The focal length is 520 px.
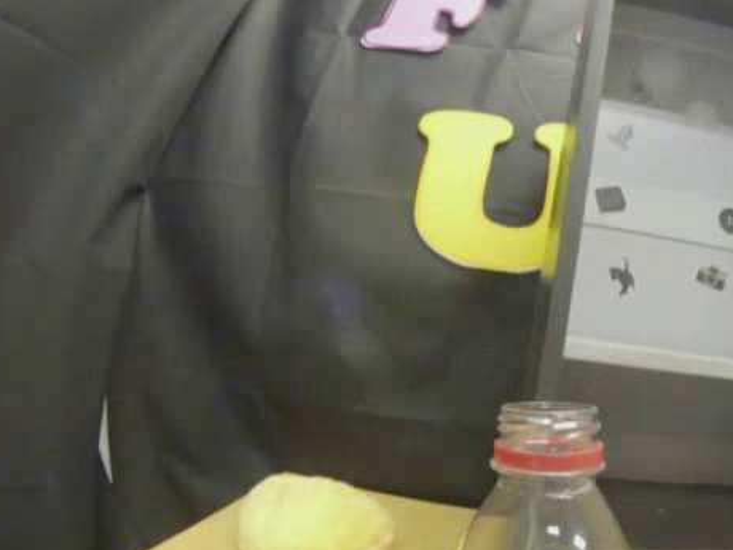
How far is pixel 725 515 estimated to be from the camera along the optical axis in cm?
39.5

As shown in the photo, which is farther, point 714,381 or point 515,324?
point 515,324

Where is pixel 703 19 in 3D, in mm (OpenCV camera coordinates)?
(498, -509, 609)

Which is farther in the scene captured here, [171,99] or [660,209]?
[171,99]

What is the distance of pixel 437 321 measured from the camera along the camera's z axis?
78.7cm

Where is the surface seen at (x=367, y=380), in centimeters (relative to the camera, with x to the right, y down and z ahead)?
(-0.3, 19.2, 81.7)

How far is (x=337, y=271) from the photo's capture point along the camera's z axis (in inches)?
32.95

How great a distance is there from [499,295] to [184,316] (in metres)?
0.562

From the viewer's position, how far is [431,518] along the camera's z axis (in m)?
0.713

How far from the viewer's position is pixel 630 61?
63.5cm

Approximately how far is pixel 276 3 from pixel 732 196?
103.9 cm

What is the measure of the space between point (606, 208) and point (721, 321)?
23.5 centimetres

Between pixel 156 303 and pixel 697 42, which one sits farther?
pixel 156 303

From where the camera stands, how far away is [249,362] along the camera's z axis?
87.7cm

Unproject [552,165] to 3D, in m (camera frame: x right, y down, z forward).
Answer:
(0.293, -0.211, 0.780)

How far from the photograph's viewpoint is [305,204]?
868 millimetres

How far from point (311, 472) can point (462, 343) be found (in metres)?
0.392

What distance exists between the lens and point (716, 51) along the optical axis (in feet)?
1.959

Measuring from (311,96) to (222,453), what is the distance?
0.774 metres

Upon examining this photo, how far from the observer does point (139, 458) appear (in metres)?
0.894

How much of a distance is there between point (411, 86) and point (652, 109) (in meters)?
0.444
